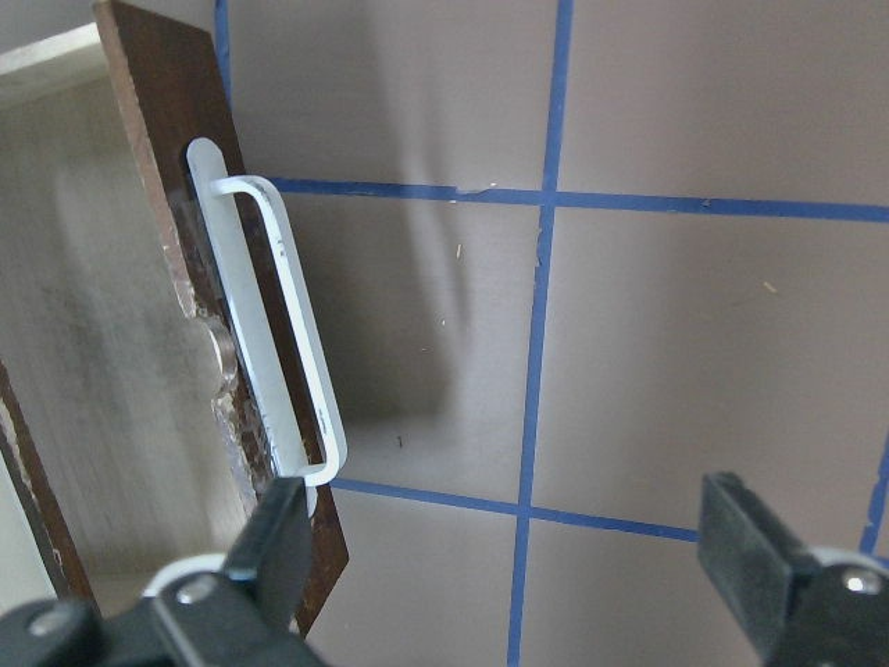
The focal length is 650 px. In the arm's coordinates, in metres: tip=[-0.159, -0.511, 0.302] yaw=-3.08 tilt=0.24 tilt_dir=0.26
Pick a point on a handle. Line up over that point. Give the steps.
Handle: pixel (214, 186)
Spot straight below the gripper: (583, 279)
Error right in the picture ≈ -0.169 m
Error up in the picture ≈ 0.069 m
Picture right, in the arm's axes = (cos(yaw), sin(yaw)) = (cos(-3.08), sin(-3.08)) = (-0.998, -0.062)
Picture up, in the arm's axes = (-sin(yaw), cos(yaw)) = (0.062, -0.998)
Move = error right × picture right + error up × picture up = -0.169 × (-0.998, -0.062) + 0.069 × (0.062, -0.998) = (0.173, -0.058) m
Goal = tip + move = (-0.159, -0.511) + (0.173, -0.058) = (0.014, -0.569) m
Length of the move = √(0.173² + (-0.058)²) = 0.182 m
Lined up before the move (within 0.02 m)? 0.182 ≥ 0.02, so no
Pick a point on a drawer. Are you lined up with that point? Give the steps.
Drawer: pixel (134, 445)
Spot straight below the gripper: (583, 279)
Error right in the picture ≈ -0.271 m
Error up in the picture ≈ -0.093 m
Picture right, in the arm's axes = (cos(yaw), sin(yaw)) = (cos(-3.08), sin(-3.08)) = (-0.998, -0.062)
Picture up, in the arm's axes = (-sin(yaw), cos(yaw)) = (0.062, -0.998)
Move = error right × picture right + error up × picture up = -0.271 × (-0.998, -0.062) + (-0.093) × (0.062, -0.998) = (0.265, 0.110) m
Goal = tip + move = (-0.159, -0.511) + (0.265, 0.110) = (0.106, -0.401) m
Length of the move = √(0.265² + 0.110²) = 0.287 m
Lined up (within 0.02 m)? 0.287 ≥ 0.02, so no
